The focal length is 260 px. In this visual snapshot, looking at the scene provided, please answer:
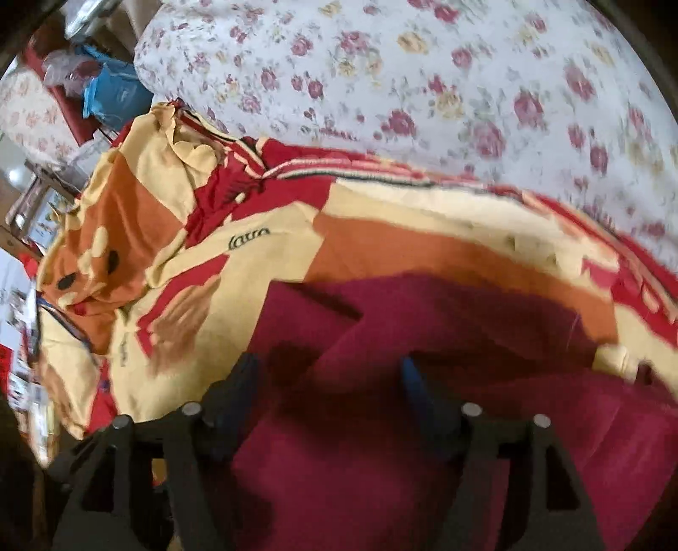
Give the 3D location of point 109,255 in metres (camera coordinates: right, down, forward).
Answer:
(-0.285, -0.044, 0.248)

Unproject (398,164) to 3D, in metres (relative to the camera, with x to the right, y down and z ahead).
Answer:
(0.066, -0.117, 0.218)

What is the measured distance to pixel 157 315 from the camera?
0.768 feet

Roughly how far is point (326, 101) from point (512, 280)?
0.749 feet

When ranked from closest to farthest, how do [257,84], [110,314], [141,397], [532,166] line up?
[532,166] < [141,397] < [257,84] < [110,314]

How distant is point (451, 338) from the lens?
113 millimetres

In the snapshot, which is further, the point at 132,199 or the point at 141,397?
the point at 132,199

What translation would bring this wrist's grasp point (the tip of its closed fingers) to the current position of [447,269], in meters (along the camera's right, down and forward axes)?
(0.078, -0.050, 0.029)

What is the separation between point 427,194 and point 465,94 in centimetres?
9.5

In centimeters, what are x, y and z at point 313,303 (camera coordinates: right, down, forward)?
(-0.7, 0.7, 13.5)

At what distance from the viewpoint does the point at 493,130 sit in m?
0.143

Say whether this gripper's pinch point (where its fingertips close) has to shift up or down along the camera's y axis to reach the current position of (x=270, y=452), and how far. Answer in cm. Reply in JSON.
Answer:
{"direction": "down", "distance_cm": 4.1}

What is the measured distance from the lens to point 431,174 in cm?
20.1

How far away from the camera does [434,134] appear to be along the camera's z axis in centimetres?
17.6

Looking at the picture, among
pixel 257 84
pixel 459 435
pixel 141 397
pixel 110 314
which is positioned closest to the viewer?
pixel 459 435

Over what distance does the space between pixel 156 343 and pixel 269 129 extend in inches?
10.72

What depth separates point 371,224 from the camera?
0.649 feet

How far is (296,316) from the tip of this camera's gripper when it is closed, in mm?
29

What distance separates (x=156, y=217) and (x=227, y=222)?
0.118m

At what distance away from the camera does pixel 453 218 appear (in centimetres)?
17.7

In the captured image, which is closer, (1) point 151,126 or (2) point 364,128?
(2) point 364,128

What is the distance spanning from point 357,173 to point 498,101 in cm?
14.9

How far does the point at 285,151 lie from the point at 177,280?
192 millimetres

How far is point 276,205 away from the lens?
0.819 feet

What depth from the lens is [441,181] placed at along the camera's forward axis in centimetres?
19.2

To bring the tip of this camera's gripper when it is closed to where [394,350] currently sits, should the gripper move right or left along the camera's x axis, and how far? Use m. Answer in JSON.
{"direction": "right", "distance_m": 0.030}

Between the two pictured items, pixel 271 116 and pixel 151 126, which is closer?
pixel 271 116
